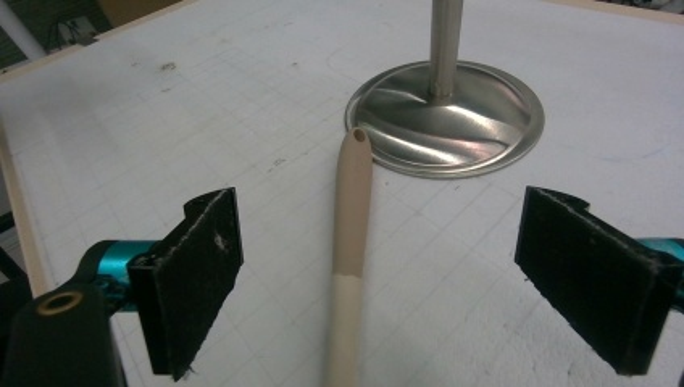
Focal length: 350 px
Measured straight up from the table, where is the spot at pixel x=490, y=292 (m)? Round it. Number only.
0.00
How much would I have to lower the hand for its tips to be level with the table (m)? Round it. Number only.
0.08
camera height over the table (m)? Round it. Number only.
0.17
